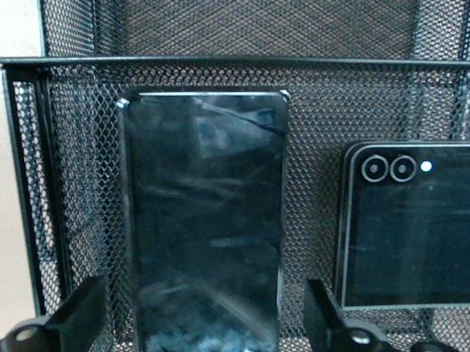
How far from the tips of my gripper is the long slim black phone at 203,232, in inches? approx 1.5 in
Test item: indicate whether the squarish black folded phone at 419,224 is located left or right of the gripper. Right, no doubt.
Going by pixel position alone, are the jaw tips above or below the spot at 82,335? The jaw tips appear above the spot at 82,335 in the image.
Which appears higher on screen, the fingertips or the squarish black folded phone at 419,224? The squarish black folded phone at 419,224 is higher in the picture.
